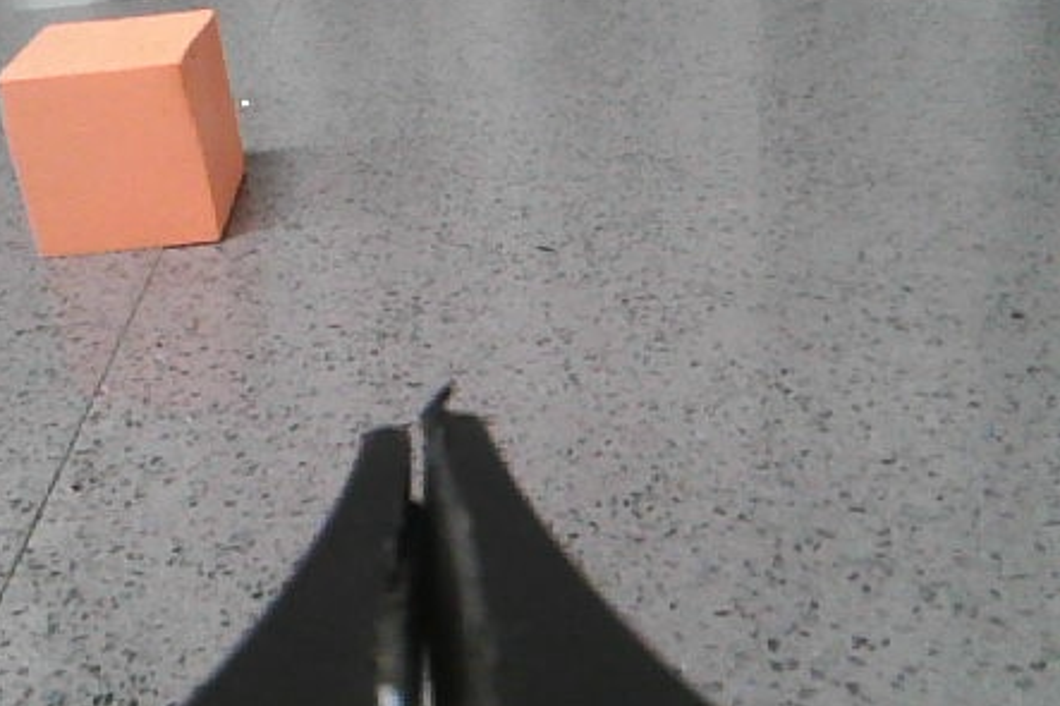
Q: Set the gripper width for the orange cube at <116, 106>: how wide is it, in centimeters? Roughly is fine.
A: 8
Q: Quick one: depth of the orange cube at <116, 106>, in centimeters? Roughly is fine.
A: 37
